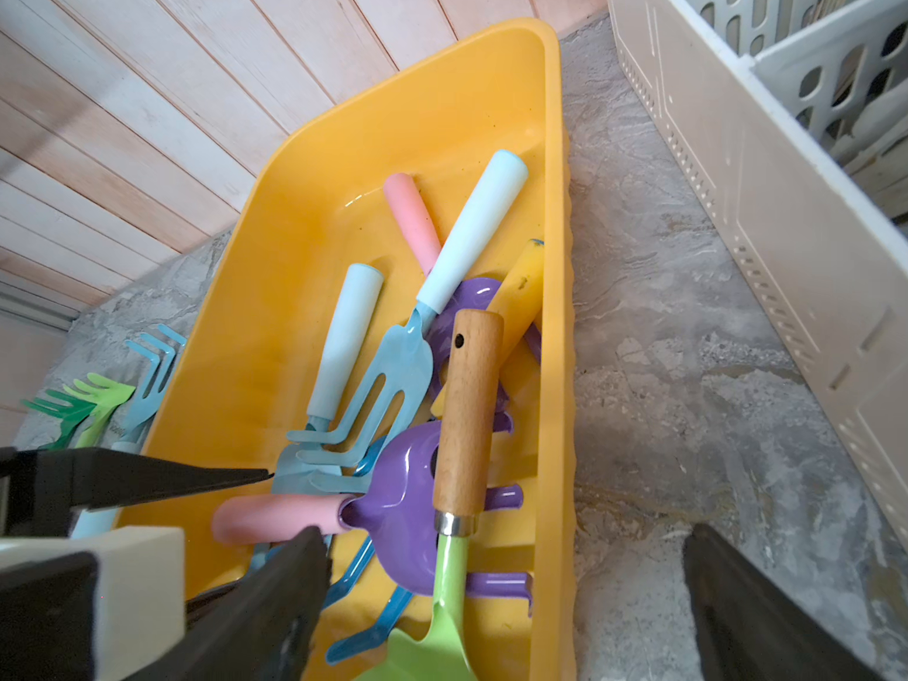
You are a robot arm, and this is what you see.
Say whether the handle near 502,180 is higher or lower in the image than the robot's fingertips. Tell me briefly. In the image, the handle near 502,180 appears higher than the robot's fingertips.
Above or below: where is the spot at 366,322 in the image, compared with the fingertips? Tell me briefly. In the image, the spot at 366,322 is above the fingertips.
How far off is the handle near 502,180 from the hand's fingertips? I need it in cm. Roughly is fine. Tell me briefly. The separation between the fingertips and the handle near 502,180 measures 21 centimeters.
